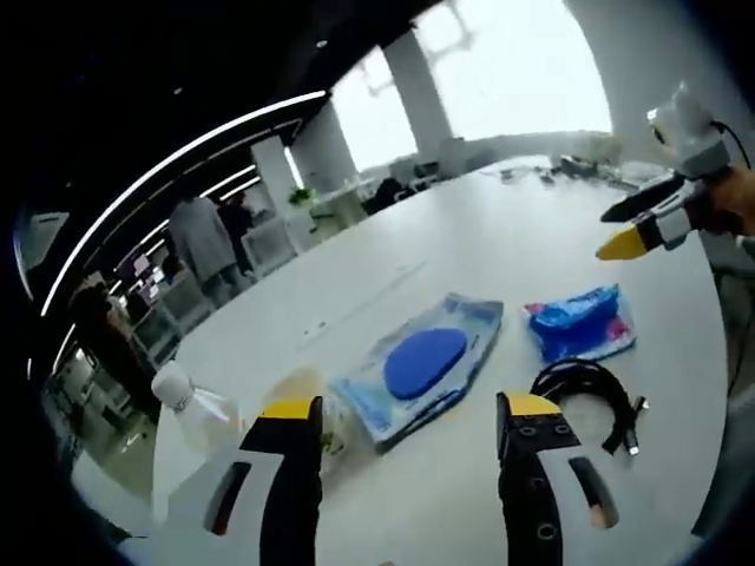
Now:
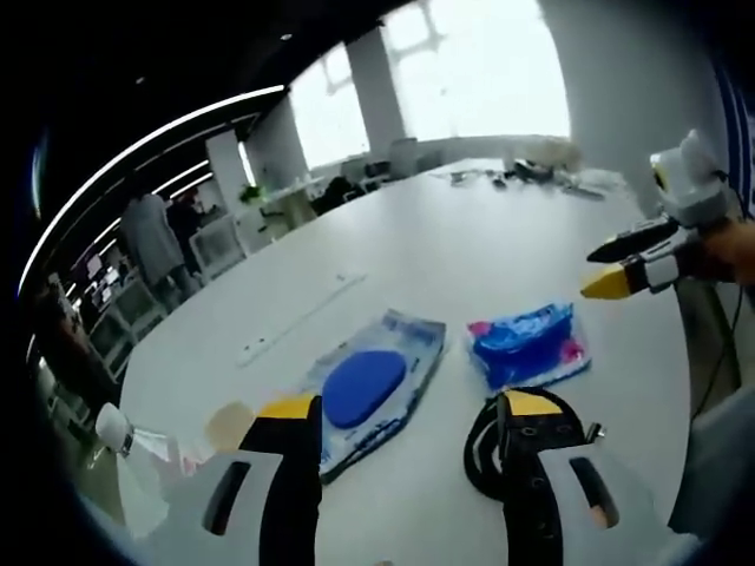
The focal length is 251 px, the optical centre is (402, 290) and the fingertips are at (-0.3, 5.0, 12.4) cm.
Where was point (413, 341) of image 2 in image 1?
[473, 319]
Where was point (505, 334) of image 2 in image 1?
[557, 314]
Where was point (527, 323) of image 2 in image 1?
[578, 304]
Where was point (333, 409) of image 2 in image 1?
[395, 382]
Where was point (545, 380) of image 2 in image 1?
[594, 356]
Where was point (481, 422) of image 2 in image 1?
[540, 390]
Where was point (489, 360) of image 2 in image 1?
[544, 335]
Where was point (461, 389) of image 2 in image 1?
[519, 361]
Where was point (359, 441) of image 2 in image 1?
[419, 410]
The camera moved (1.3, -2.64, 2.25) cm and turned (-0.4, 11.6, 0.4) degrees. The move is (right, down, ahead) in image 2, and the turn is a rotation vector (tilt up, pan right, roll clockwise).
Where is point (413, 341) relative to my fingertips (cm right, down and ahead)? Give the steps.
In image 1: (473, 319)
Lens distortion: small
Without the rotation = (473, 319) rotated by (0.4, -11.6, -0.4) degrees = (421, 316)
Disparity in y = 316 - 341 = -25 px
Pixels from centre = 316 - 290 = 26 px
Depth = (focal length * move down - pixels from centre * move ahead) / disparity = (251 * (-2.64) - 26 * 2.25) / (-25) = (-662.64 - 58.5) / (-25) = -721.14 / (-25) = 28.8 cm
Right of the camera = (x - centre x) * depth / focal length = (413 - 402) * 28.8 / 251 = 1.3 cm
Down from the camera = (y - centre y) * depth / focal length = (341 - 290) * 28.8 / 251 = 5.9 cm
Offset = (right, down, depth) - fingertips = (1.3, 5.9, 28.8) - (-0.3, 5.0, 12.4) = (1.6, 0.9, 16.4) cm
Would the fingertips close on that exact spot? no
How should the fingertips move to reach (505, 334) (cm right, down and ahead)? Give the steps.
In image 1: (557, 314)
Lens distortion: large, but it mostly cancels out here
Without the rotation = (557, 314) rotated by (0.4, -11.6, -0.4) degrees = (494, 309)
Disparity in y = 309 - 334 = -25 px
Pixels from centre = 309 - 290 = 19 px
Depth = (focal length * move down - pixels from centre * move ahead) / disparity = (251 * (-2.64) - 19 * 2.25) / (-25) = (-662.64 - 42.75) / (-25) = -705.39 / (-25) = 28.2 cm
Right of the camera: about 12.4 cm
Down from the camera: about 5.2 cm
Offset = (right, down, depth) - fingertips = (12.4, 5.2, 28.2) - (-0.3, 5.0, 12.4) = (12.7, 0.2, 15.8) cm
Would the fingertips close on that exact spot? no
